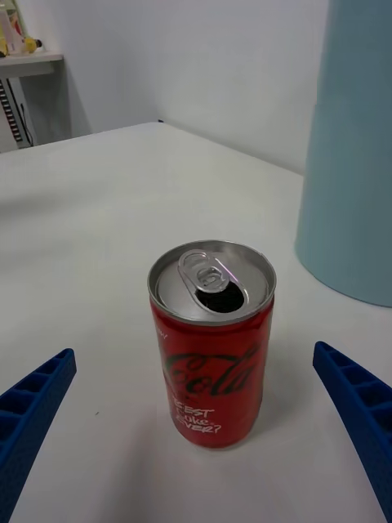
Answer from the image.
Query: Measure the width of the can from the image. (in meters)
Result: 0.047 m
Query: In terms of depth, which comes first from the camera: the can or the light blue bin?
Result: the can
